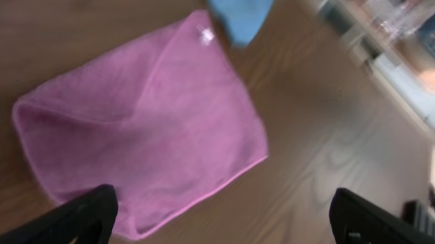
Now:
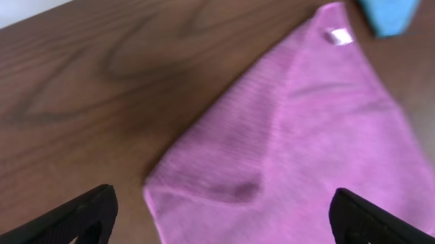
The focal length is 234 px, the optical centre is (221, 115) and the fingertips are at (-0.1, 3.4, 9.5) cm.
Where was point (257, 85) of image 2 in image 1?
[138, 51]
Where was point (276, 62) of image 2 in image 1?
[155, 39]
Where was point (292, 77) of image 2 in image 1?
[166, 52]
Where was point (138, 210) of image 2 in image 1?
[2, 129]
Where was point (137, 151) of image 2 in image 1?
[11, 79]
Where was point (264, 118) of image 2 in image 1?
[141, 74]
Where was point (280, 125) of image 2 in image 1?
[152, 81]
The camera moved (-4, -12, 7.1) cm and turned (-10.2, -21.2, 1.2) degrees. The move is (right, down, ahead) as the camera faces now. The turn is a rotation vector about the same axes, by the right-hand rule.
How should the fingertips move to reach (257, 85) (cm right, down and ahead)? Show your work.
In image 1: (138, 51)
Lens distortion: small
With the camera's turn undone = (138, 51) rotated by (10.2, 21.2, -1.2) degrees = (224, 9)
Disparity in y = 9 - 85 = -76 px
Pixels from centre = 9 - 115 = -106 px
Depth = (focal length × move down - pixels from centre × move ahead) / disparity = (234 × (-12) - (-106) × 7.1) / (-76) = (-2808 - (-752.6)) / (-76) = -2055.4 / (-76) = 27.0 cm
Right of the camera = (x - centre x) × depth / focal length = (257 - 221) × 27.0 / 234 = 4.2 cm
Down from the camera = (y - centre y) × depth / focal length = (85 - 115) × 27.0 / 234 = -3.5 cm
From the fingertips = (right, down, depth) - fingertips = (4.2, -3.5, 27.0) - (-0.1, 3.4, 9.5) = (4.3, -6.9, 17.5) cm
Between the fingers? no
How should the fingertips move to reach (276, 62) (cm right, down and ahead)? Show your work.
In image 1: (155, 39)
Lens distortion: small
With the camera's turn undone = (155, 39) rotated by (10.2, 21.2, -1.2) degrees = (240, -6)
Disparity in y = -6 - 62 = -68 px
Pixels from centre = -6 - 115 = -121 px
Depth = (focal length × move down - pixels from centre × move ahead) / disparity = (234 × (-12) - (-121) × 7.1) / (-68) = (-2808 - (-859.1)) / (-68) = -1948.9 / (-68) = 28.7 cm
Right of the camera = (x - centre x) × depth / focal length = (276 - 221) × 28.7 / 234 = 6.7 cm
Down from the camera = (y - centre y) × depth / focal length = (62 - 115) × 28.7 / 234 = -6.5 cm
From the fingertips = (right, down, depth) - fingertips = (6.7, -6.5, 28.7) - (-0.1, 3.4, 9.5) = (6.8, -9.9, 19.2) cm
Between the fingers? no
